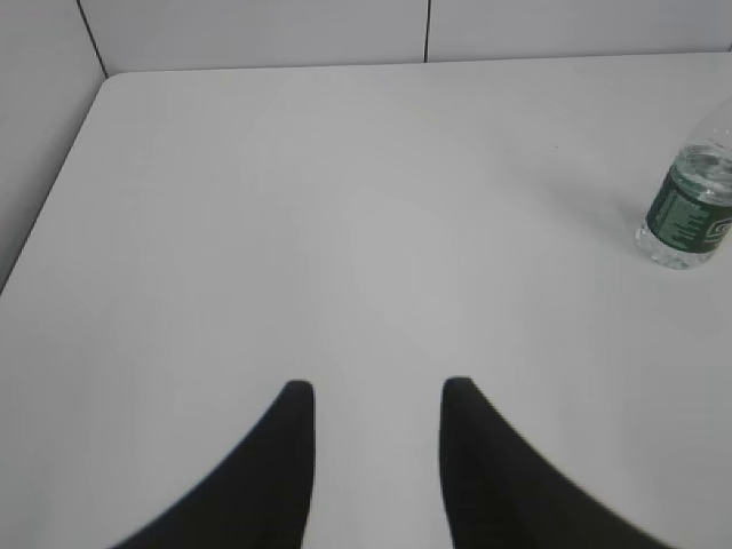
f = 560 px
The cestbon bottle at (690, 206) is at a depth of 0.434 m.
The picture puts the point at (47, 82) at a depth of 0.581 m.
The picture puts the point at (718, 293) at a depth of 0.457 m.
Looking at the point at (356, 484) and the point at (676, 120), the one further back is the point at (676, 120).
